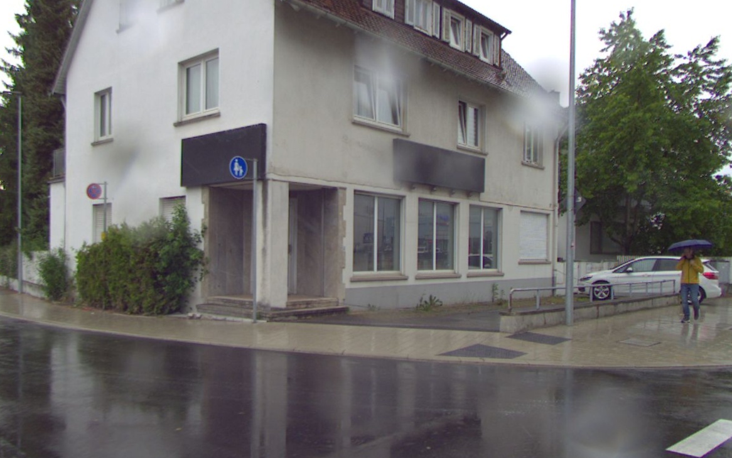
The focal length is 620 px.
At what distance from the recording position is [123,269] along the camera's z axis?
47.5 feet

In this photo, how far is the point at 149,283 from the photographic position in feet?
46.1

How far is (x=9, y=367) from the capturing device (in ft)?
25.5

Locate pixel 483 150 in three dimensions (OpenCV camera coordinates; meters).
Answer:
(3.47, -2.26, 19.57)

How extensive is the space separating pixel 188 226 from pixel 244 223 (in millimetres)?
1332

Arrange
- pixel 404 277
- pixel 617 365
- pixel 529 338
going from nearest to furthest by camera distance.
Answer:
pixel 617 365 → pixel 529 338 → pixel 404 277

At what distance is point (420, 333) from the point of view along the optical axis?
11.4 m

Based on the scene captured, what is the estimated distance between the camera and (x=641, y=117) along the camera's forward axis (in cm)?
2657

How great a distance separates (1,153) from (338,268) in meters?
25.1

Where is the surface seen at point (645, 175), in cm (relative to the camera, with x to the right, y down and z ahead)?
(1113, -204, 2709)

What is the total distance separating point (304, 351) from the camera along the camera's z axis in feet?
31.0

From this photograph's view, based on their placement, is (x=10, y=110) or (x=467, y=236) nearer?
(x=467, y=236)

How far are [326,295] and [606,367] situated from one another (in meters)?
6.70

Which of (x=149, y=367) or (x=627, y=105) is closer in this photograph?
(x=149, y=367)

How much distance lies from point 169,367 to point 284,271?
349 centimetres

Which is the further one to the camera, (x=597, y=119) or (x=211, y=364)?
(x=597, y=119)

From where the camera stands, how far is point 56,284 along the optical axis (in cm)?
1804

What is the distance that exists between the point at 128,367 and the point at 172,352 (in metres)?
1.22

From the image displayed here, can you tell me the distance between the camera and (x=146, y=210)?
1564cm

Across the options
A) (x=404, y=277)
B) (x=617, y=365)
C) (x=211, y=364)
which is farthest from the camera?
(x=404, y=277)

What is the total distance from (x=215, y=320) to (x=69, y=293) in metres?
7.58

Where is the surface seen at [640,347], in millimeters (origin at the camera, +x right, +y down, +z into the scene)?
(4465, 1903, 10954)

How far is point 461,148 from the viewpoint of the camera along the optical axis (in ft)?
61.1
